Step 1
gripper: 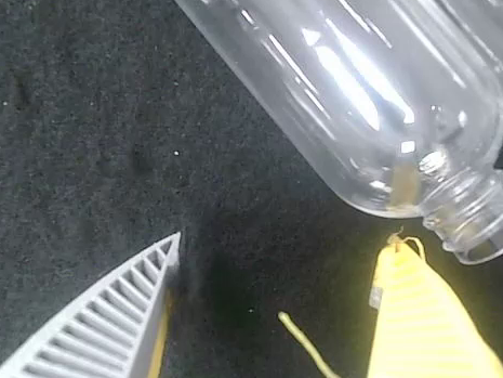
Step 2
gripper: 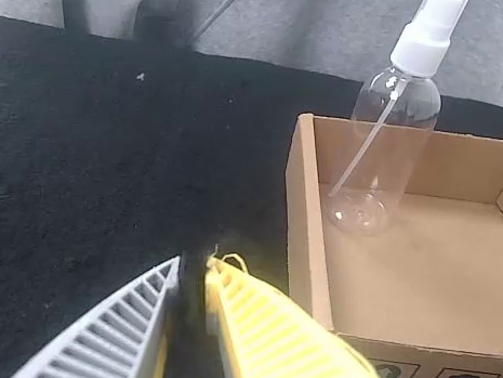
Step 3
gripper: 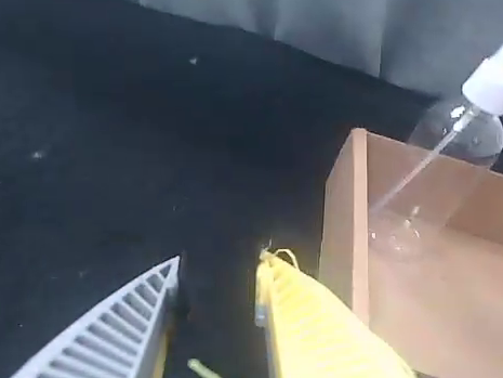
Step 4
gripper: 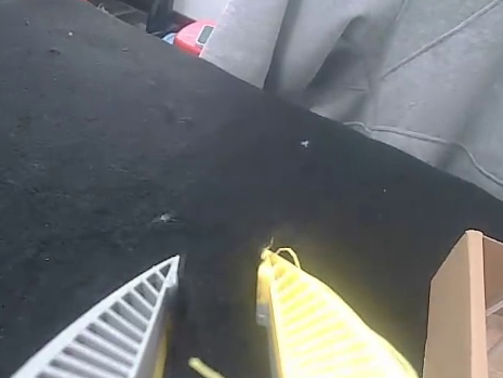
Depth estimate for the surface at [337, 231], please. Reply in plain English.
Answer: The depth is 0.363 metres.
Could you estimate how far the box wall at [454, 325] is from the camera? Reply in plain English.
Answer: I'd estimate 0.256 metres.
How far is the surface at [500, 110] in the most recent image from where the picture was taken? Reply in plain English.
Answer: Somewhere near 0.594 metres.
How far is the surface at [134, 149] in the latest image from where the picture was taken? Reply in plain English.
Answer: It's roughly 0.374 metres from the lens.
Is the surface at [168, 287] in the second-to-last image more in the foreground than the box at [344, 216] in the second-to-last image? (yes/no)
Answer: yes
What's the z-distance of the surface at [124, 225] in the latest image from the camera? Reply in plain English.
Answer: I'd say 0.310 metres.
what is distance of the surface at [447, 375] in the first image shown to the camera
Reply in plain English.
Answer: Its depth is about 0.086 metres.
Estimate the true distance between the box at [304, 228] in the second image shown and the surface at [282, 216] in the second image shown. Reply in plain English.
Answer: approx 0.071 metres
